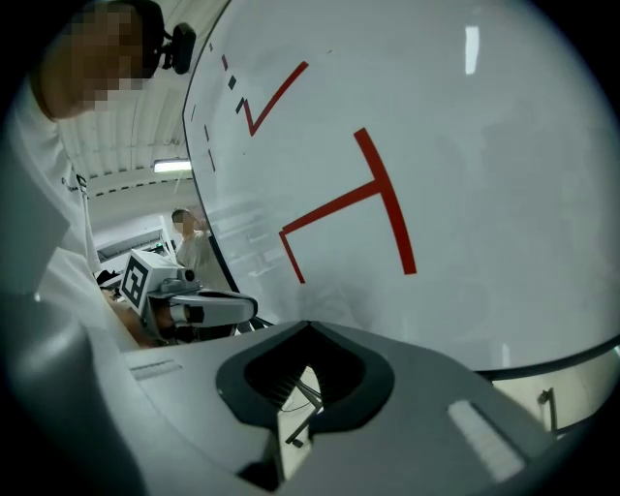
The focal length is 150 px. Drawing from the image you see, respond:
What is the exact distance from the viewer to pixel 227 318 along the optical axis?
14.8cm

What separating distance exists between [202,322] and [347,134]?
0.239 metres

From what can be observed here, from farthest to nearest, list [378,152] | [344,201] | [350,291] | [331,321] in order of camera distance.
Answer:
[331,321] > [350,291] > [344,201] > [378,152]

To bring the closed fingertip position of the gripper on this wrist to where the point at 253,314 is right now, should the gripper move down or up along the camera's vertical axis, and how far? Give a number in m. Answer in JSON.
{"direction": "down", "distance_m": 0.031}

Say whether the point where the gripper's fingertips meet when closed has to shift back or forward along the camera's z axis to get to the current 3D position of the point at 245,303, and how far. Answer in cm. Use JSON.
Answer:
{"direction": "forward", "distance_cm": 5.4}

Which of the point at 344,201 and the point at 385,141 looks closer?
the point at 385,141

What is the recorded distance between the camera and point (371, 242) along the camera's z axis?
0.123 metres

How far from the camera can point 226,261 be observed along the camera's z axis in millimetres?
435

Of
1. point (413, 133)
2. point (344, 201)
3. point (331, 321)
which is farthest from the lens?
point (331, 321)

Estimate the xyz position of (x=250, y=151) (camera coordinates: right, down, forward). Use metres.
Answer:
(-0.086, -0.137, 0.181)

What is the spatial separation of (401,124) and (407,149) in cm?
1.9

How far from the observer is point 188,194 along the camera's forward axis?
2.270m

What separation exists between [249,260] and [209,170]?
9.84 inches

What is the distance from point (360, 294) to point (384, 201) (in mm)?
100

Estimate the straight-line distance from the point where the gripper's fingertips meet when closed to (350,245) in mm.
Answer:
77

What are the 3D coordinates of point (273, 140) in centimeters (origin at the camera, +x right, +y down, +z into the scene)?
(-4.3, -12.5, 14.8)

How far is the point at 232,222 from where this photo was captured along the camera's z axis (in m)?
0.296

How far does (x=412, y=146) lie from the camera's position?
0.250ft

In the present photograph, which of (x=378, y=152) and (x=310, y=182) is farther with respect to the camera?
(x=310, y=182)

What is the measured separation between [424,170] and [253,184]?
0.209 meters

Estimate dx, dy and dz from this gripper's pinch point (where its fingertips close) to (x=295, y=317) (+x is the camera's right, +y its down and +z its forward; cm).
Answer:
(-2.0, 8.2, 15.7)

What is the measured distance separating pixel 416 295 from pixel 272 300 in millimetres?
271

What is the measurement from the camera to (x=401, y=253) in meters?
0.109

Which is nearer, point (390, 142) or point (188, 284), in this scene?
point (390, 142)

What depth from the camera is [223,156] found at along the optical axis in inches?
9.24

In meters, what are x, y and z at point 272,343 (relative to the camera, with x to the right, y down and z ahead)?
(-0.021, 0.054, 0.072)

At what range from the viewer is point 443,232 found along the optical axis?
3.26 inches
